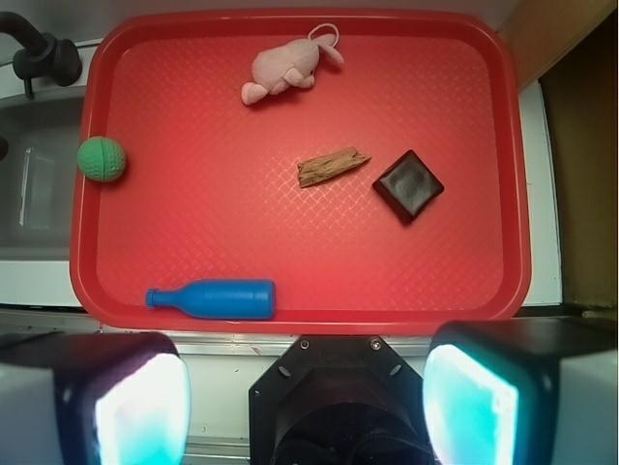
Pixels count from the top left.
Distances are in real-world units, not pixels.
What's the distance between pixel (264, 293) and pixel (390, 193)? Tell me briefly.
I'd say 5.5 in.
What's the distance between pixel (64, 215) and pixel (487, 290)? Tell me briefly.
I'd say 16.8 in.
What's the distance between pixel (451, 33) and pixel (585, 207)? Tell me briefly.
I'd say 8.3 in.
Does pixel (487, 290) lie beyond 6 in of the camera?
Yes.
